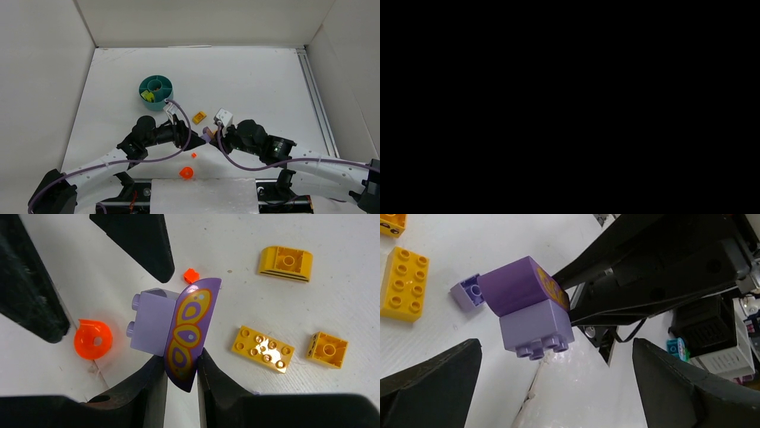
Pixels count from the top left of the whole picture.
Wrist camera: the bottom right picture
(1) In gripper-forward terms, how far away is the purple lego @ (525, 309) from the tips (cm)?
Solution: 1.6
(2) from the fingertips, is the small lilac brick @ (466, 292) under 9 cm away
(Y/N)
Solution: N
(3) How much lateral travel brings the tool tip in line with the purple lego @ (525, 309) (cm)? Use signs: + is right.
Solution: -1.6
